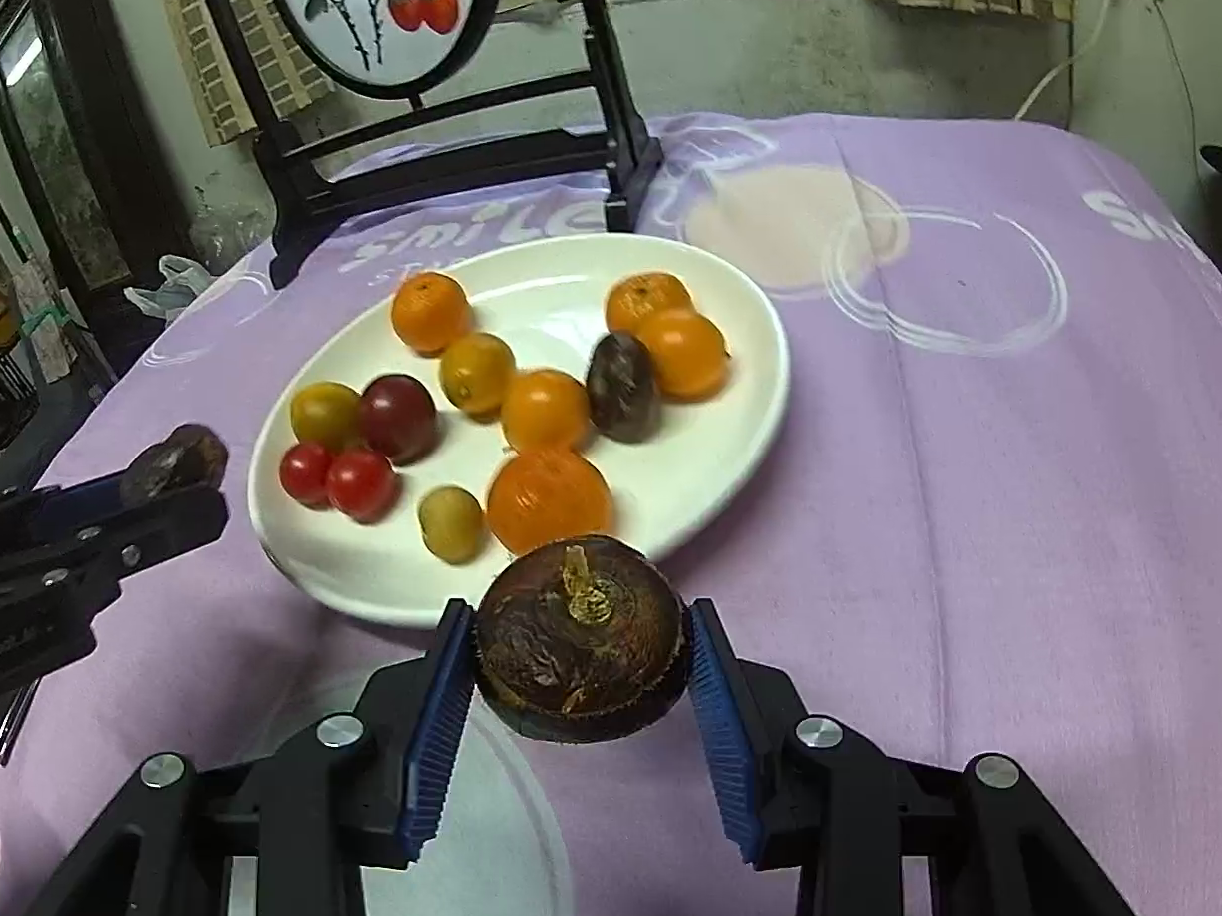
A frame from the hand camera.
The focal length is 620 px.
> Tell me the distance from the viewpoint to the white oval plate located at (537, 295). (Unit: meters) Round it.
0.35 meters
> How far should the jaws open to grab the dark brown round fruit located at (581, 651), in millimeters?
39 millimeters
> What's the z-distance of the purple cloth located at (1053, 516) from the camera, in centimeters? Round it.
18 centimeters
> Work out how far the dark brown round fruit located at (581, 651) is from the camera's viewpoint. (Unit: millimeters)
105 millimeters
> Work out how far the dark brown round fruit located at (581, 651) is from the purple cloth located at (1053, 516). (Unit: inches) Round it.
8 inches
